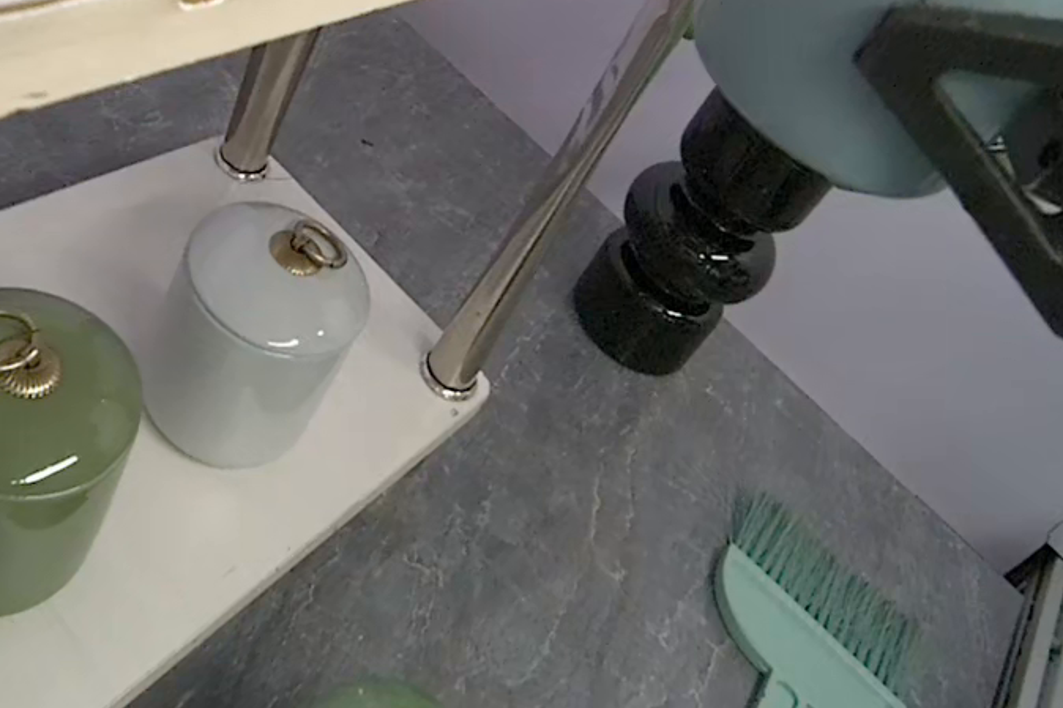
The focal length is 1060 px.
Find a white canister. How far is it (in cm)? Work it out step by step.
Pixel: (270, 290)
Endpoints: (190, 454), (308, 218)
Span in pixels = sqrt((308 - 190)**2 + (454 - 218)**2) = 264 px
Physical span ~ 9.8 cm
Depth = focal length * physical span / span in pixels = 1060 * 9.8 / 264 = 39.3 cm
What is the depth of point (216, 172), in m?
0.558
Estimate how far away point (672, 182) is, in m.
0.664
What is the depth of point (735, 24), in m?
0.244
